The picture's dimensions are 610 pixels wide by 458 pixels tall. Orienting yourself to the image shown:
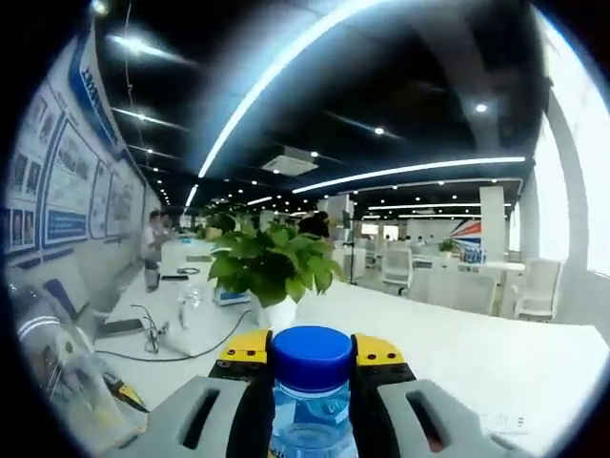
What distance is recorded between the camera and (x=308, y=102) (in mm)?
2356

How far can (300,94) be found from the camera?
86.63 inches

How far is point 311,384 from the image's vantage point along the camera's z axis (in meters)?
0.074

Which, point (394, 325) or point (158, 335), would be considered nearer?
point (158, 335)

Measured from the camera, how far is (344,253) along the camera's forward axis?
13.381ft

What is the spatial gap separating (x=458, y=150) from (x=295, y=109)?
112.90 inches

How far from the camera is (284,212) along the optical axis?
16.629ft

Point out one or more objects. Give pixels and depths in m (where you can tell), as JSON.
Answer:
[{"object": "potted green plant", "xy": [272, 272], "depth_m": 0.461}, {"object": "blue cap", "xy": [312, 353], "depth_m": 0.078}, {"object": "cable", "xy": [153, 347]}]

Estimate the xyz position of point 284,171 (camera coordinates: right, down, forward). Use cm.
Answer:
(-64.2, -143.8, 437.6)

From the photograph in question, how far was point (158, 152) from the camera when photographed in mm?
3247

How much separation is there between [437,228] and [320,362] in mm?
5404

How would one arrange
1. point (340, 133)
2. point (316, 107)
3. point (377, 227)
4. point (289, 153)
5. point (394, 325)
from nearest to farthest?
point (394, 325)
point (316, 107)
point (340, 133)
point (289, 153)
point (377, 227)

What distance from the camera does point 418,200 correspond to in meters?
4.872

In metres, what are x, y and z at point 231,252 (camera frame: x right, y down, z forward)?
(-0.195, 0.041, 0.452)

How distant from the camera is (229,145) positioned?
3471 mm

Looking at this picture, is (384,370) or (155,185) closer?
(384,370)

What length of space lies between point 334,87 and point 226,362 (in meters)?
2.734

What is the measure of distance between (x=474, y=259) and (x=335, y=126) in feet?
9.490
